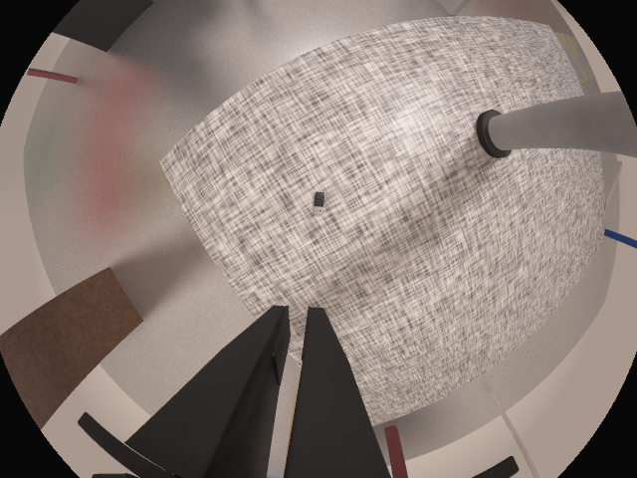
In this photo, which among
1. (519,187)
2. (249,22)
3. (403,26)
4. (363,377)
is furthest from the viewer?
(249,22)

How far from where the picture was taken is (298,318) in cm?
36.0

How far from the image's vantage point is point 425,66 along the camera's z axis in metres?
0.235

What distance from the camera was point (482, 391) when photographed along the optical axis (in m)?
1.363

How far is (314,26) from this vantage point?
67.5 centimetres

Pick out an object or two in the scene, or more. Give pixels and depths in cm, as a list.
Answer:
- USB stick (318,203): 29.8 cm

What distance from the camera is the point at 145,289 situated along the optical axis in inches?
43.45

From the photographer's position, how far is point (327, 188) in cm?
30.0

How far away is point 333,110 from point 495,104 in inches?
12.73

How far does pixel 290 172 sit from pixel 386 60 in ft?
0.818

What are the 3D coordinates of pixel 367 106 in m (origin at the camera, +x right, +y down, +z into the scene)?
(0.073, -0.198, 0.264)

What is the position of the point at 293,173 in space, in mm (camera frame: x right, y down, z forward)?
(-37, -95, 296)

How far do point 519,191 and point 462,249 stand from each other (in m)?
0.192

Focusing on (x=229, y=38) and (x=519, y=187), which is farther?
(x=229, y=38)

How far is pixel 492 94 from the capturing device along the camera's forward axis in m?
0.234

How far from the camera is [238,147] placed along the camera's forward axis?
0.939 ft

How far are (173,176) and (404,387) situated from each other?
70.0cm

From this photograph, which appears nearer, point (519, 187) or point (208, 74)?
point (519, 187)
